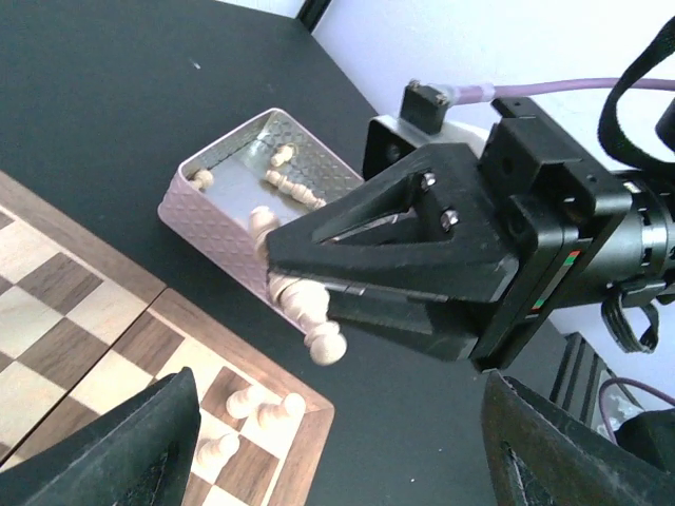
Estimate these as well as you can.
The difference in camera distance, the spot at pixel (448, 74) minus the spot at pixel (65, 83), is 0.317 m.
The distance between the camera and the spot at pixel (622, 260) comes out to 0.148 m.
Of the spot at pixel (20, 178) and the spot at pixel (248, 148), the one farther from the camera is the spot at pixel (248, 148).
